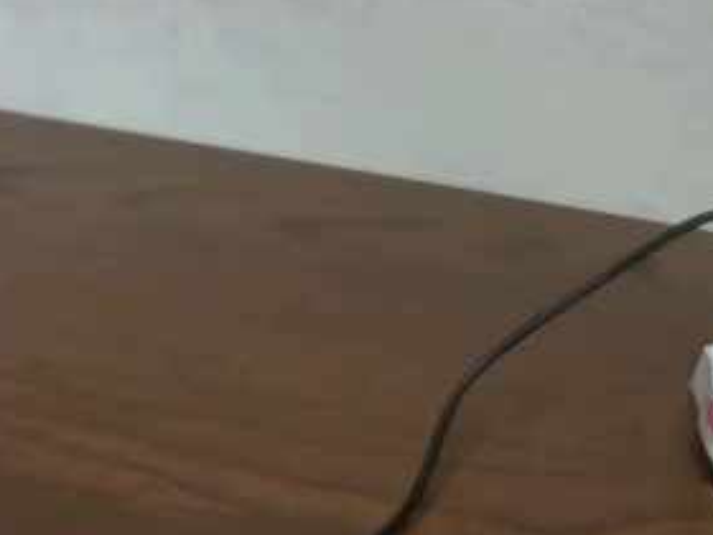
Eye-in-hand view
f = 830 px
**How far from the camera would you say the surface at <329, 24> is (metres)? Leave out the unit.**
0.586

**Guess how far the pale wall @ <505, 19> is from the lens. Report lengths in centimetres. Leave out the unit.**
56.0

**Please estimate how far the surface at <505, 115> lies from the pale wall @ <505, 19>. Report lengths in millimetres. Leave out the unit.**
67

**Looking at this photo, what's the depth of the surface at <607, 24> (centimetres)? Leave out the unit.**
54.6

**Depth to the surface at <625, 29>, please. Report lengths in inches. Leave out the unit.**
21.5

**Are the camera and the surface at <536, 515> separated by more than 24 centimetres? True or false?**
True

